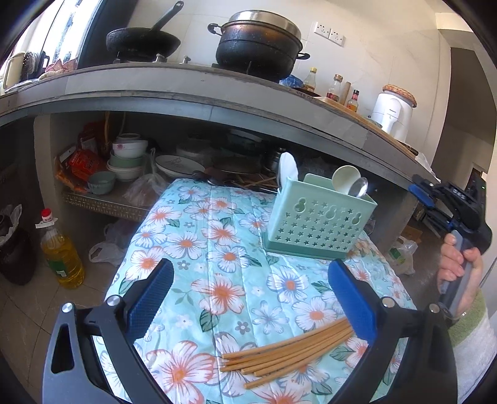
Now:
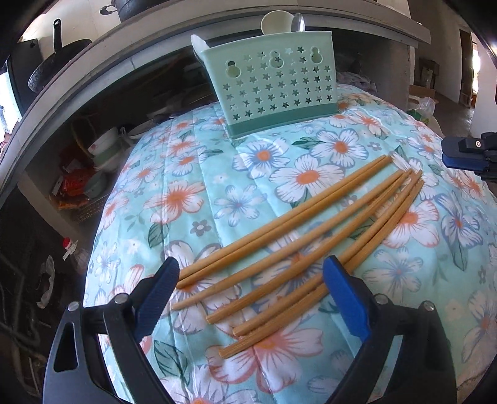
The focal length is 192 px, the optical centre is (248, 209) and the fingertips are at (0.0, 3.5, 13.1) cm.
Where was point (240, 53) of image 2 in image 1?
[313, 196]
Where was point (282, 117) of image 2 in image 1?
[307, 251]
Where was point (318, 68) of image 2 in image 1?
[351, 228]
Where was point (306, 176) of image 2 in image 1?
[316, 314]
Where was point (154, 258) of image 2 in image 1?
[207, 341]
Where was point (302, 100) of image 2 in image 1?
[327, 244]
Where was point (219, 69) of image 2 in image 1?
[291, 200]
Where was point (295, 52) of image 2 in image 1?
[346, 212]
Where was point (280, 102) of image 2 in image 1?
[313, 241]
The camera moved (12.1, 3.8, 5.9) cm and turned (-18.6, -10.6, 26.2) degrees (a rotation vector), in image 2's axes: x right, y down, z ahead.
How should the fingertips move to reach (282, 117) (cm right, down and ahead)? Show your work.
Same point in image 1: (307, 251)
Lens distortion: small
With the camera's turn undone = (307, 251) rotated by (18.6, 10.6, -26.2) degrees = (348, 149)
Shift in x = 348 − 282 = 66 px
Pixels from centre = 348 − 248 = 100 px
Depth = (focal length × move right − pixels from centre × move ahead) ÷ shift = (192 × 12.1 − 100 × 5.9) ÷ 66 = (2323.2 − 590) ÷ 66 = 1733.2 ÷ 66 = 26.3 cm
Right of the camera ≈ 5.1 cm
Down from the camera ≈ -13.9 cm
Offset = (right, down, depth) − fingertips = (5.1, -13.9, 26.3) − (0.0, 3.5, 13.1) = (5.1, -17.4, 13.2) cm
Between the fingers? no
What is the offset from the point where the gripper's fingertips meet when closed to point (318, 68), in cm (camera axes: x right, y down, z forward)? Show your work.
Same point in image 1: (351, 228)
Lens distortion: noticeable, but triangulation still works here
With the camera's turn undone = (351, 228) rotated by (18.6, 10.6, -26.2) degrees = (392, 98)
Shift in x = 392 − 318 = 74 px
Pixels from centre = 392 − 248 = 144 px
Depth = (focal length × move right − pixels from centre × move ahead) ÷ shift = (192 × 12.1 − 144 × 5.9) ÷ 74 = (2323.2 − 849.6) ÷ 74 = 1473.6 ÷ 74 = 19.9 cm
Right of the camera ≈ 9.6 cm
Down from the camera ≈ -19.5 cm
Offset = (right, down, depth) − fingertips = (9.6, -19.5, 19.9) − (0.0, 3.5, 13.1) = (9.6, -23.0, 6.8) cm
Between the fingers? no
